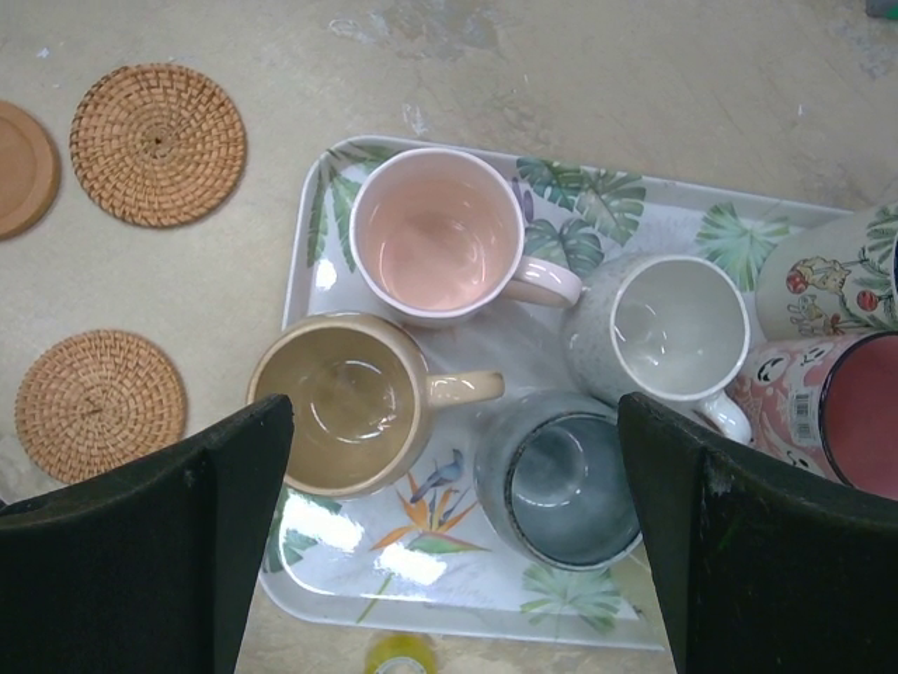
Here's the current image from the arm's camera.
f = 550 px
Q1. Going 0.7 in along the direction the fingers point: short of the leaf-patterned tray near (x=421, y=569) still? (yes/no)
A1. Yes.

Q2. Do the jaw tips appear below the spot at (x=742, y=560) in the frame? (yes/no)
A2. No.

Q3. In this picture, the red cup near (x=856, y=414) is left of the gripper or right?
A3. Right.

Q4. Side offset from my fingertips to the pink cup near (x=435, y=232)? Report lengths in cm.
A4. Left 1.3 cm.

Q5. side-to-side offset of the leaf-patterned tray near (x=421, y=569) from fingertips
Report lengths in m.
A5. Left 0.023 m.

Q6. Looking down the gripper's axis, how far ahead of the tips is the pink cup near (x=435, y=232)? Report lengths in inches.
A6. Around 7.8 in.

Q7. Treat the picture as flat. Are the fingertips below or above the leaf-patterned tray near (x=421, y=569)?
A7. Above.

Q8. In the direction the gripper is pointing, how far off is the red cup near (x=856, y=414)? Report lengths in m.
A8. Around 0.090 m.

